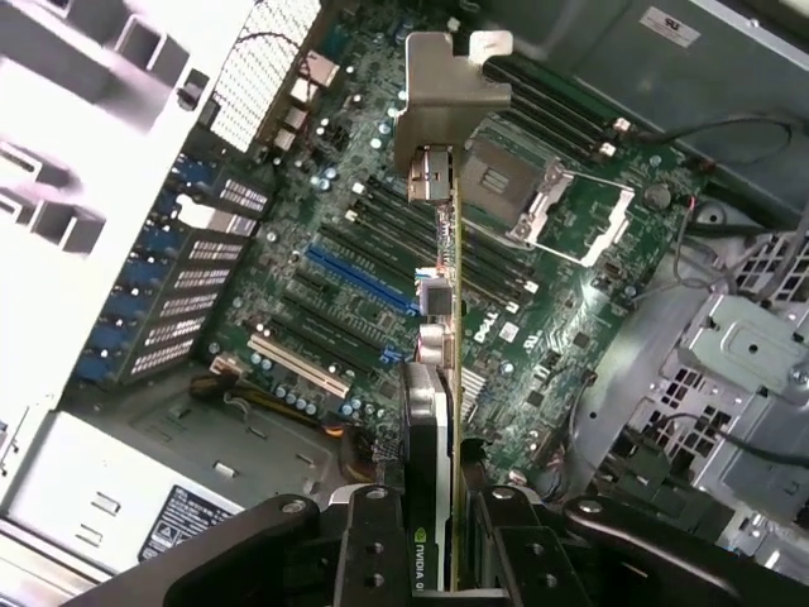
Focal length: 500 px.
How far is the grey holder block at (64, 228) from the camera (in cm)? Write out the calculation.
Actual span ≈ 3.3 cm
Endpoints: (57, 244), (76, 207)
Apparent span = √((76 − 57)² + (244 − 207)²) = 42 px
Depth = focal length × actual span / apparent span = 500 × 3.3 / 42 = 39.3 cm
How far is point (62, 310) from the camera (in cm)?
41.3
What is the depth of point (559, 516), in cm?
10.4
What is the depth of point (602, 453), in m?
0.41
